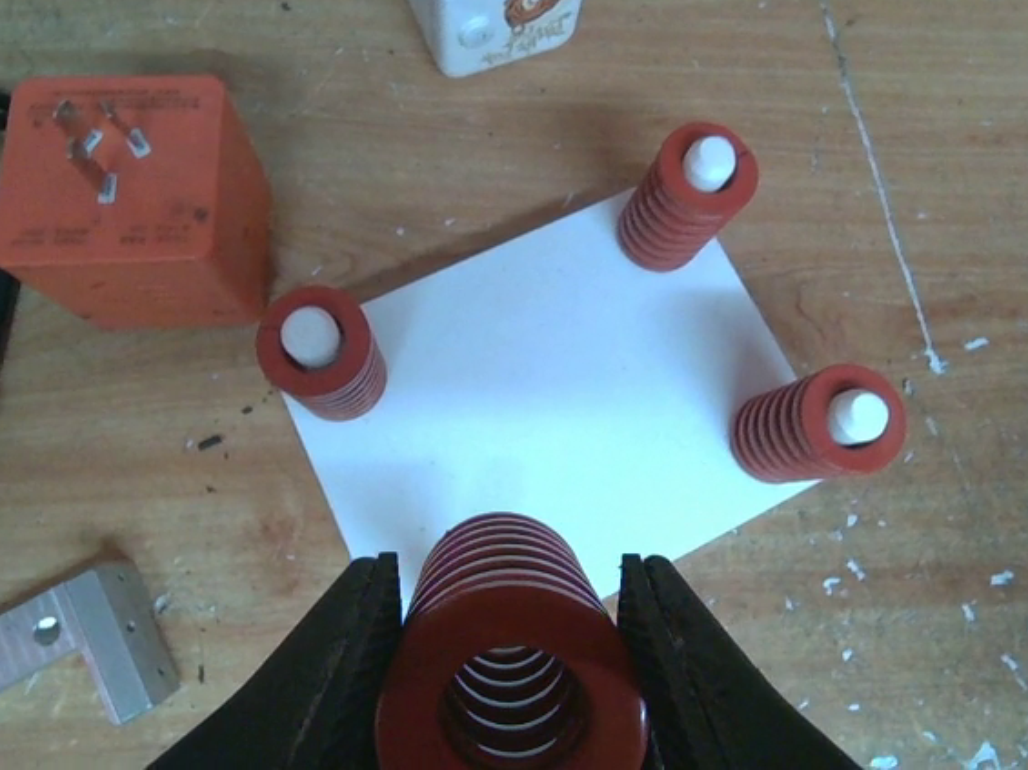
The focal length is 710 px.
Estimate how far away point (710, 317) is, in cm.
24.7
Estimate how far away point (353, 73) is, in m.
0.277
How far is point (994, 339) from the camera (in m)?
0.269
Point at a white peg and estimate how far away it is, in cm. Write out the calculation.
Location: (856, 415)
Edges: (828, 417), (888, 417)
Apparent span = 888 - 828 = 60 px
Actual span ≈ 1.5 cm
Distance from the camera = focal length · actual span / apparent span = 710 · 1.5 / 60 = 17.8 cm
